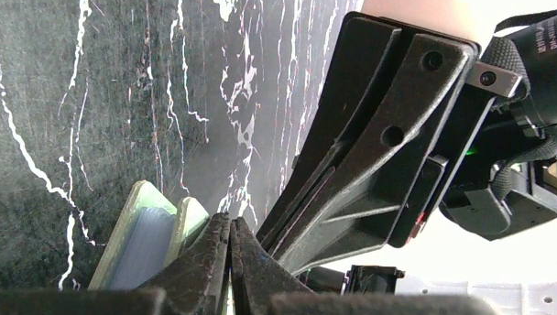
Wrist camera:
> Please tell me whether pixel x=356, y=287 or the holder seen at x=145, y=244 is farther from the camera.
pixel x=356, y=287
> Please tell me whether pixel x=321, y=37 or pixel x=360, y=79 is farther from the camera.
pixel x=321, y=37
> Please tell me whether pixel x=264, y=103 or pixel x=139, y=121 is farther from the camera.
pixel x=264, y=103
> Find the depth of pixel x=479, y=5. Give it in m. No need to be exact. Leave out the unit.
0.18
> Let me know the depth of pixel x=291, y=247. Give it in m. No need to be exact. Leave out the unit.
0.16
